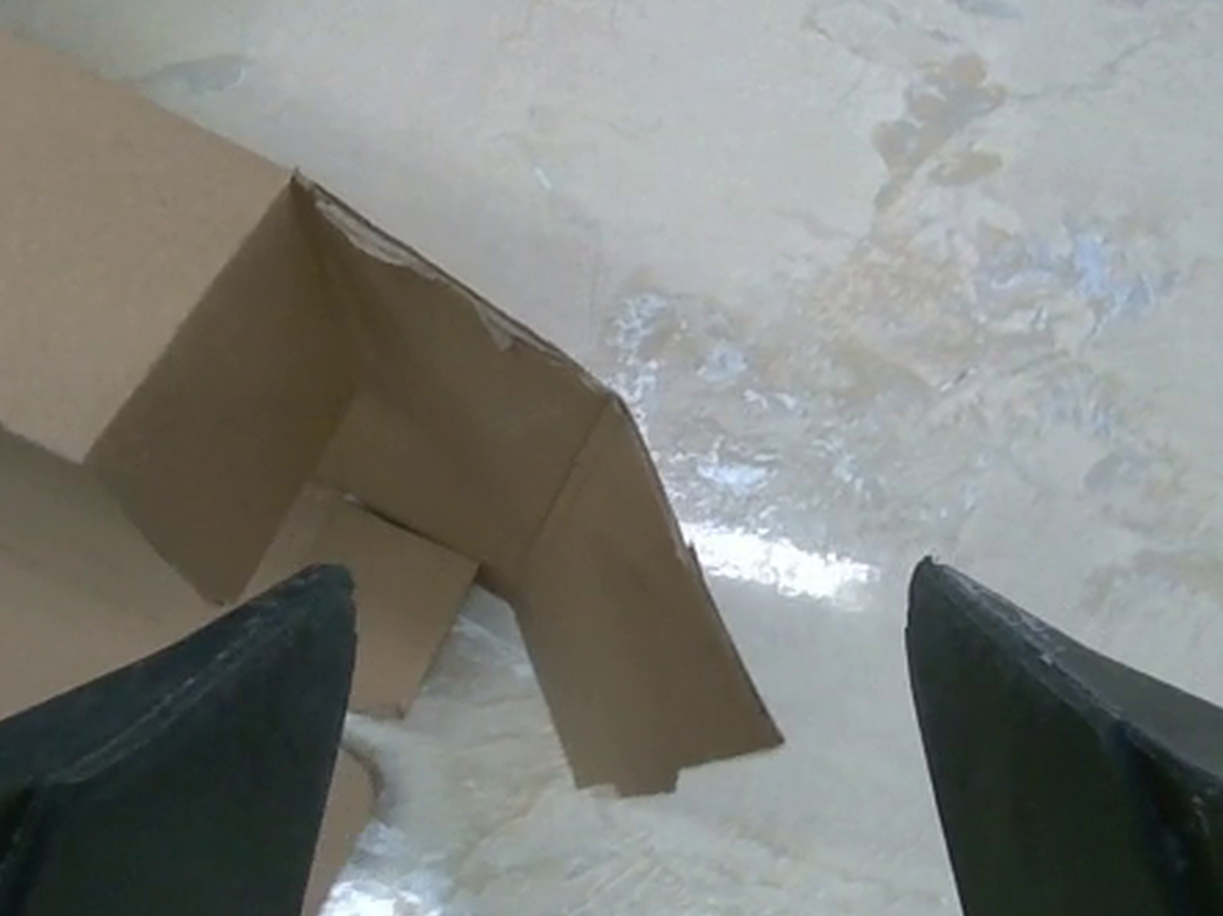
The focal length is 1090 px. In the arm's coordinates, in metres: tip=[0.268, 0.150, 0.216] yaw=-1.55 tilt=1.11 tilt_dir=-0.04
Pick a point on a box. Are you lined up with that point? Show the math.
Box: pixel (76, 369)
Spot straight below the gripper: (562, 654)
Gap right in the picture ≈ -0.079 m
Gap up in the picture ≈ 0.033 m
Picture right, in the arm's axes = (cos(yaw), sin(yaw)) = (cos(-1.55), sin(-1.55)) = (0.021, -1.000)
Picture up, in the arm's axes = (-sin(yaw), cos(yaw)) = (1.000, 0.021)
Move = gap right × picture right + gap up × picture up = -0.079 × (0.021, -1.000) + 0.033 × (1.000, 0.021) = (0.031, 0.080) m
Goal = tip + move = (0.268, 0.150) + (0.031, 0.080) = (0.299, 0.230) m
Length of the move = √(0.031² + 0.080²) = 0.086 m
Lined up (within 0.02 m)? 0.086 ≥ 0.02, so no
